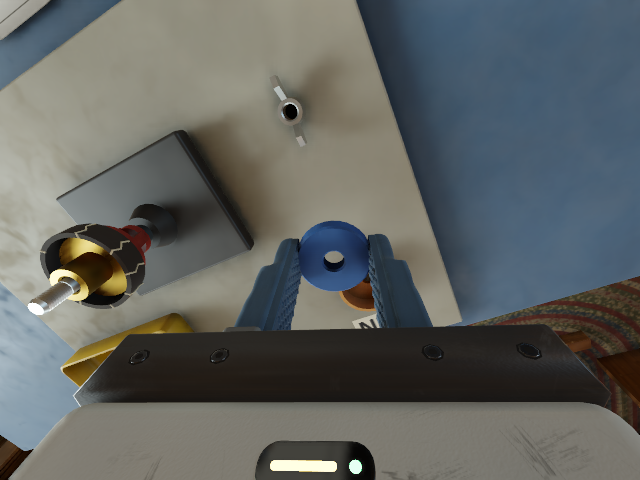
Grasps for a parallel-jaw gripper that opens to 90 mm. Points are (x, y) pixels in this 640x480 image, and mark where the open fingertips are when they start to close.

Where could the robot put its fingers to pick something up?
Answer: [[266, 116], [319, 105]]

